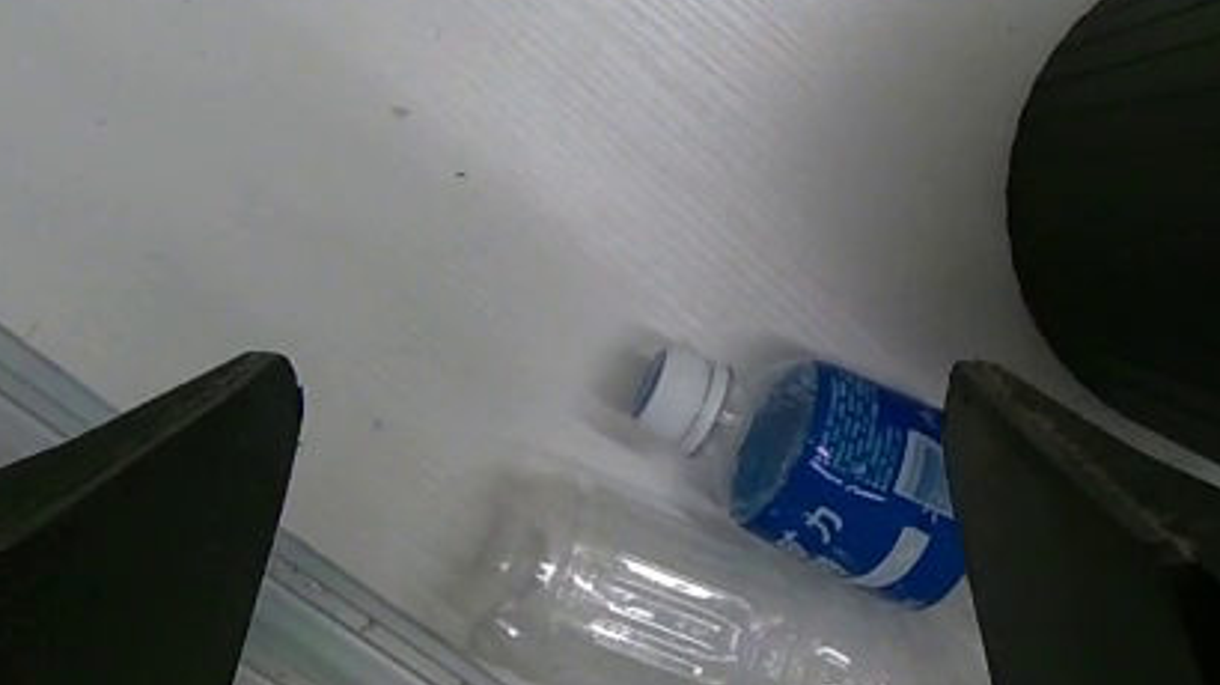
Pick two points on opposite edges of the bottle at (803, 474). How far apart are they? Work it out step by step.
Real size ≈ 5.8 cm
Edges: (773, 542), (849, 374)
Size in the image = √((849 - 773)² + (542 - 374)²) = 184 px
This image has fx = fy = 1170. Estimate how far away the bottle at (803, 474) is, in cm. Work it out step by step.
Distance = focal length · real size / size in the image = 1170 · 5.8 / 184 = 36.9 cm
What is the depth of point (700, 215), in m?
0.406
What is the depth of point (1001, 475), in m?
0.124
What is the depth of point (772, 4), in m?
0.406
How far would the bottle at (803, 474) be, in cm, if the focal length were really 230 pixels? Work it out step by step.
Distance = focal length · real size / size in the image = 230 · 5.8 / 184 = 7.2 cm
